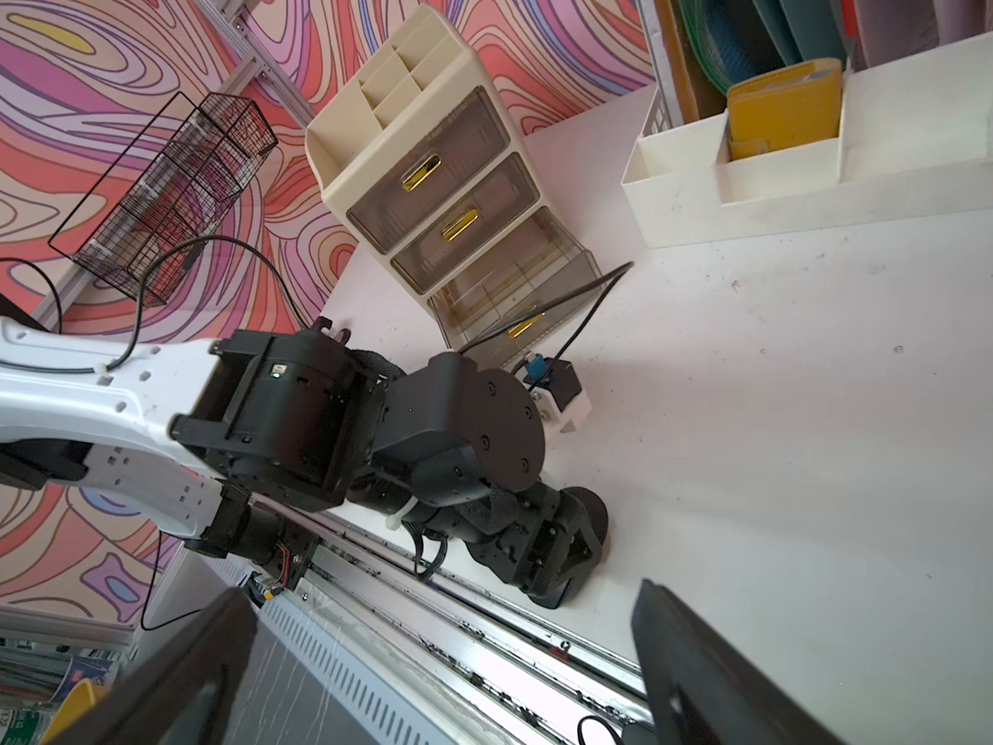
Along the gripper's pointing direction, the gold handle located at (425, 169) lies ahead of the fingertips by 440 mm.
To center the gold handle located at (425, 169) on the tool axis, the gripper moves 30 mm to the left and 68 mm up.
